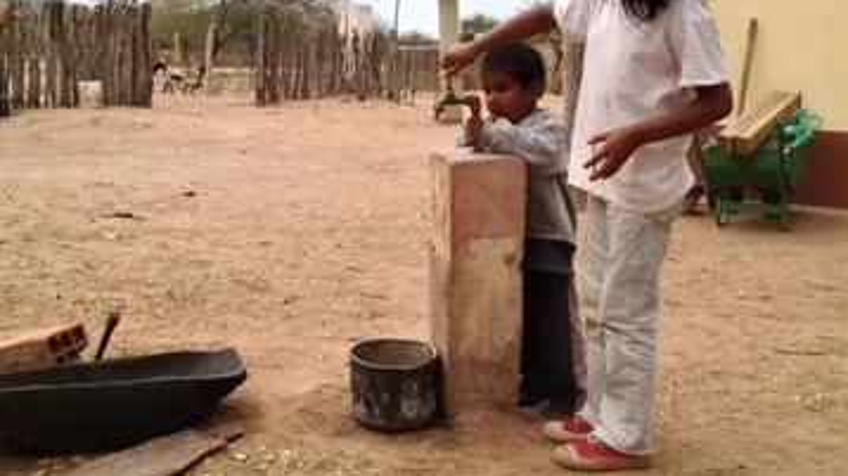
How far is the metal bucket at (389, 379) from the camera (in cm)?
286.9
